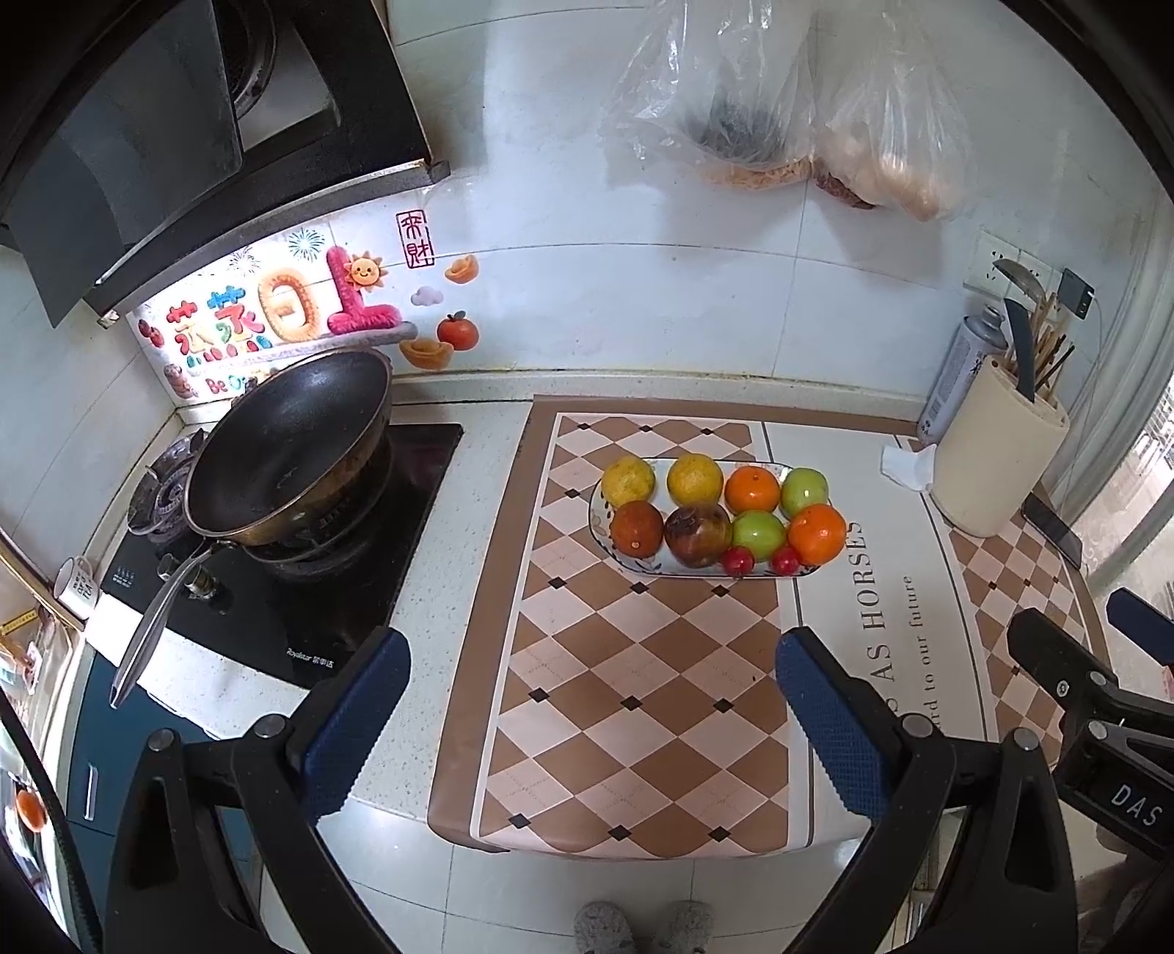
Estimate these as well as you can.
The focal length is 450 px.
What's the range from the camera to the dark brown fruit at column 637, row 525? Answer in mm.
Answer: Looking through the camera, the dark brown fruit at column 637, row 525 is about 423mm away.
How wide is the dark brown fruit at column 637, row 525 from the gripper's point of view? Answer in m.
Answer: To fit around the dark brown fruit at column 637, row 525, the fingers should spread 0.050m.
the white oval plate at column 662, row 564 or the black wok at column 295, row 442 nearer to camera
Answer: Checking the white oval plate at column 662, row 564 against the black wok at column 295, row 442, the one with less depth is the white oval plate.
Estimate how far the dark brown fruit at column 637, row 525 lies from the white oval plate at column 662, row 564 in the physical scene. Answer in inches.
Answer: The segment joining the white oval plate at column 662, row 564 and the dark brown fruit at column 637, row 525 has a length of 2.2in.
